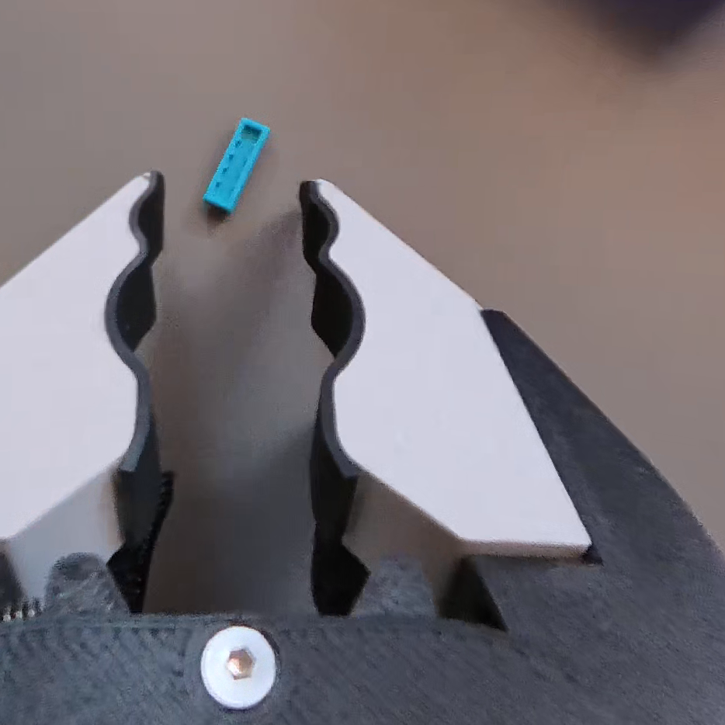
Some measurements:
- Say whether the small teal brick at column 237, row 164 sits closer to the lens than the point at column 105, row 646 does. (Y/N)
- N
- Say whether the point at column 505, row 383 sits closer to the lens than the point at column 237, row 275 does. (Y/N)
- Y
- Estimate the camera's range to the point at column 637, row 13.
- Approx. 16.5 cm
- If I'm looking through this camera, how far away is the point at column 185, row 431?
- Approx. 15.0 cm
- Is the point at column 293, row 196 more than 40 cm from where the picture was taken? (Y/N)
- N
- What's the length of the vector from the small teal brick at column 237, row 164 to the point at column 333, row 555?
- Approx. 9.5 cm
- Straight-line distance, the point at column 185, row 431 to the point at column 637, row 13?
- Approx. 15.8 cm
